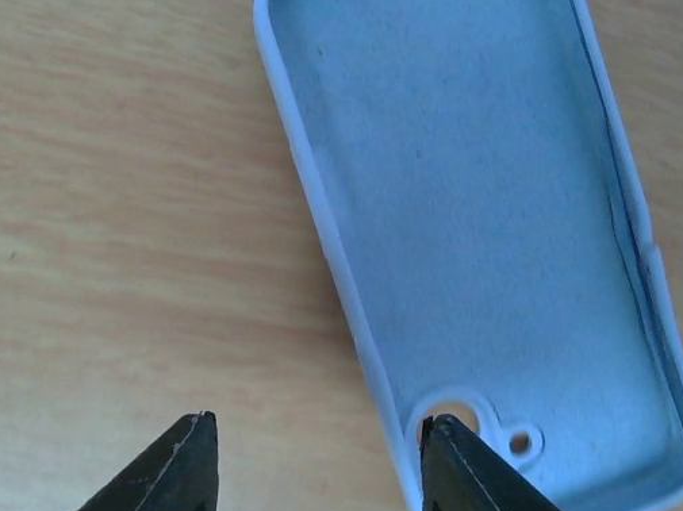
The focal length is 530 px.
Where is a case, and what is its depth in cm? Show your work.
Location: (434, 65)
Endpoints: (334, 275), (639, 185)
Span in pixels = √((639 - 334)² + (275 - 185)²) = 318 px
Real span ≈ 8.2 cm
Depth = focal length × real span / span in pixels = 530 × 8.2 / 318 = 13.7 cm
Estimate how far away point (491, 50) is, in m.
0.132
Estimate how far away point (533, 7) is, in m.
0.132
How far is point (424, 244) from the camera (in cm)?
13.2
